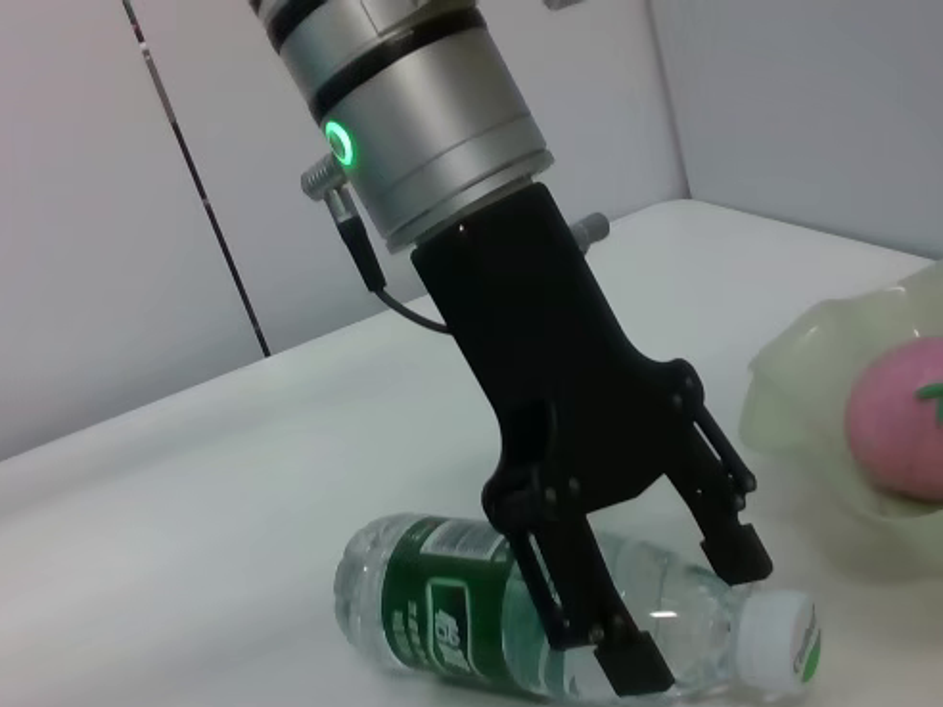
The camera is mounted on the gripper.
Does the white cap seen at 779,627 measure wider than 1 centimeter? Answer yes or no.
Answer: yes
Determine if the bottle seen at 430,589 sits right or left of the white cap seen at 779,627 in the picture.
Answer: left
